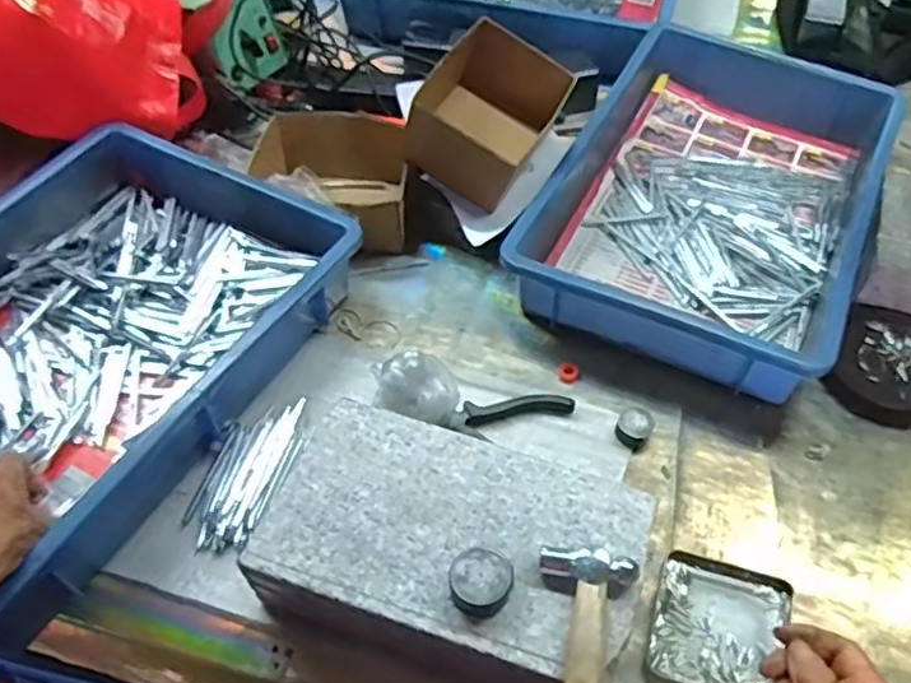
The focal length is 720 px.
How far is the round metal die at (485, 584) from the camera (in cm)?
44.0
